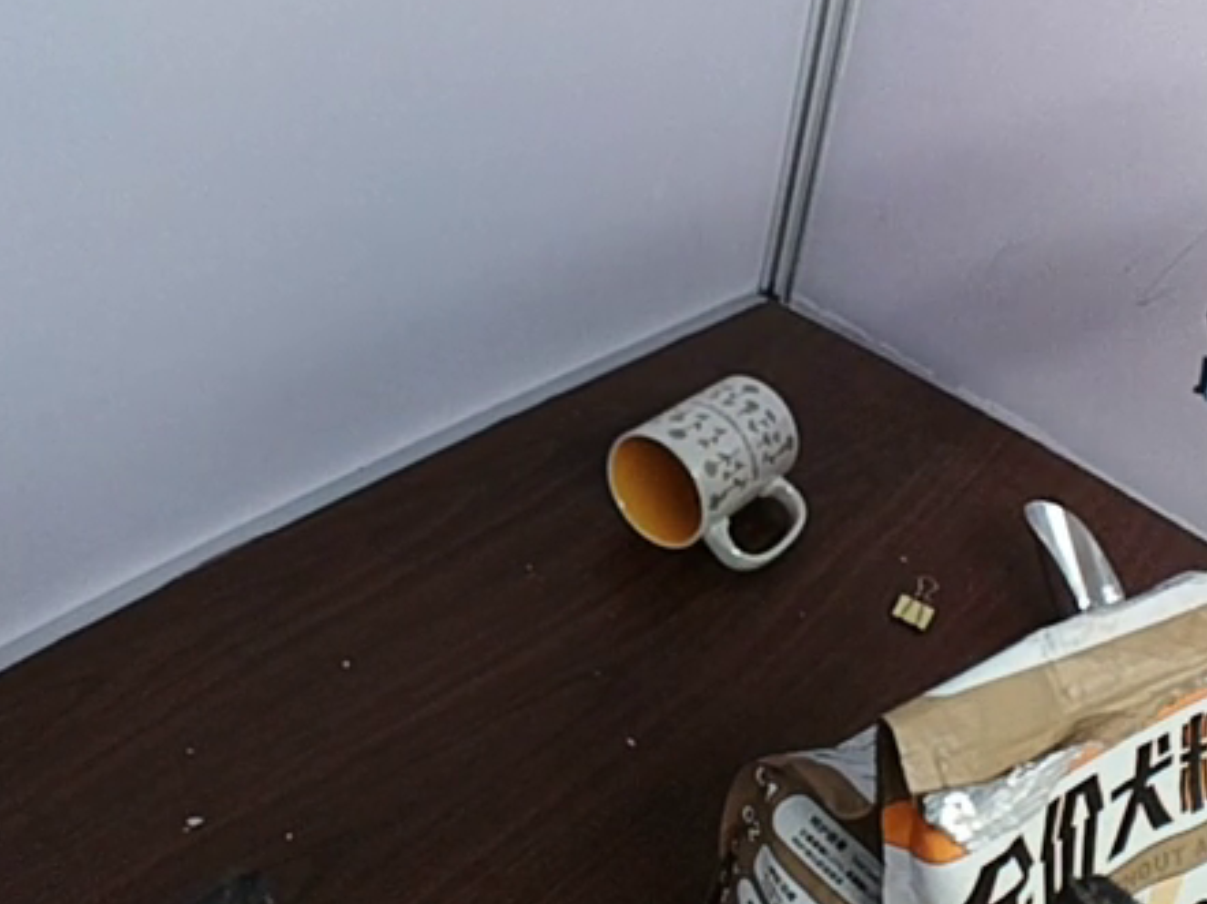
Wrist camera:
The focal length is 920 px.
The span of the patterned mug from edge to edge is 5.1 inches.
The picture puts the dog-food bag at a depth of 9.2 inches.
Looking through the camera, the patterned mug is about 24.1 inches away.
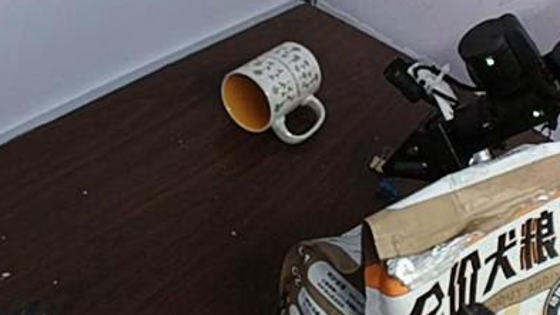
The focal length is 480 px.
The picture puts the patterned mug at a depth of 24.1 inches.
